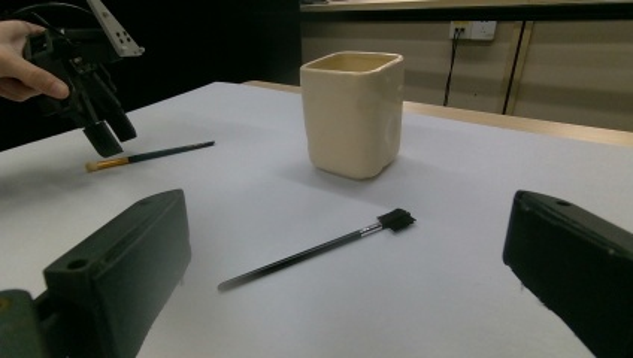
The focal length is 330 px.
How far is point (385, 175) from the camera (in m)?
0.338
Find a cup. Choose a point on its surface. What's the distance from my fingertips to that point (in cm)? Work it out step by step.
Where the fingertips would meet: pixel (341, 197), depth ≈ 11.2 cm
Cup: pixel (353, 81), depth ≈ 27.4 cm
Forward = object depth - fingertip depth = 27.4 - 11.2 = 16.2 cm
Right of the fingertips ≈ 2.3 cm
Down from the fingertips ≈ -8.9 cm
Straight-line distance = √(forward² + right² + down²) = √(16.2² + 2.3² + (-8.9)²) = 18.6 cm
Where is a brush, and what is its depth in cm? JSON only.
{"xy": [396, 220], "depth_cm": 27.2}
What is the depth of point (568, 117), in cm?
127.1
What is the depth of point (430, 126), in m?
0.435
